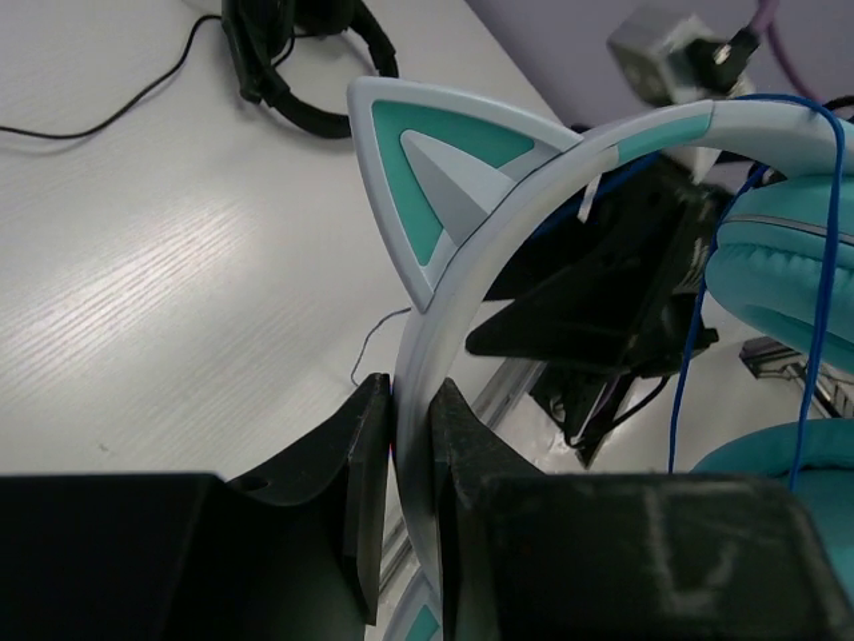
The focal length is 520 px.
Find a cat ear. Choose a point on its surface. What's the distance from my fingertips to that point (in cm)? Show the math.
Where the fingertips would meet: pixel (410, 385), depth: about 14.9 cm
Cat ear: pixel (443, 154), depth: about 11.3 cm
Ahead = object depth - fingertip depth = 11.3 - 14.9 = -3.6 cm
Right of the fingertips: about 0.9 cm
Down from the fingertips: about -5.4 cm
Distance = sqrt(ahead^2 + right^2 + down^2) = sqrt((-3.6)^2 + 0.9^2 + (-5.4)^2) = 6.6 cm
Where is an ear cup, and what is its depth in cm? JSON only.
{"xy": [763, 270], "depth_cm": 13.4}
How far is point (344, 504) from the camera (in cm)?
7.2
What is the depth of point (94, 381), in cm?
35.0
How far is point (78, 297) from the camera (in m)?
0.360
